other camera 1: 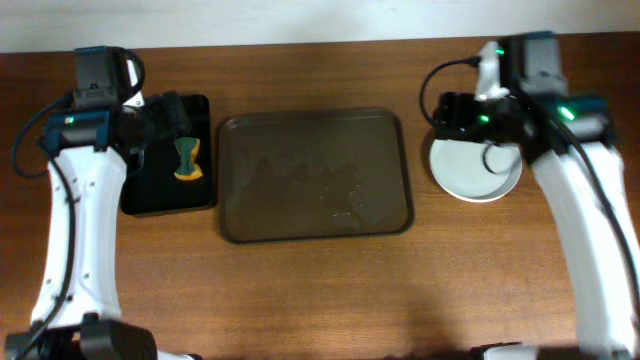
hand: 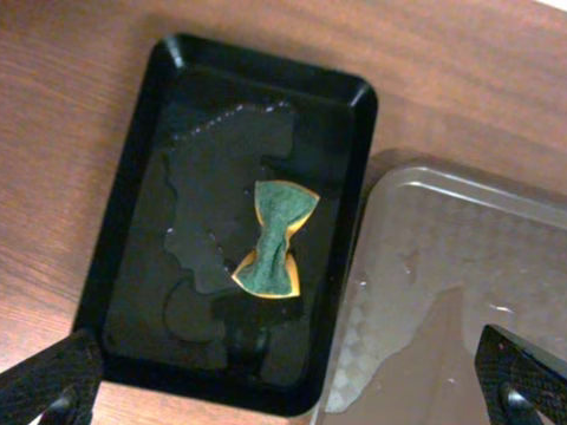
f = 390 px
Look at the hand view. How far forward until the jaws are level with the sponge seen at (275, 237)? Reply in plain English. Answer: Around 193 millimetres forward.
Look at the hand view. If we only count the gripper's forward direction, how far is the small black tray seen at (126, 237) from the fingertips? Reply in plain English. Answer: About 208 millimetres.
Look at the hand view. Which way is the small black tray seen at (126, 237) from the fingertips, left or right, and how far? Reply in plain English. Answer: Estimate: 139 millimetres to the left.
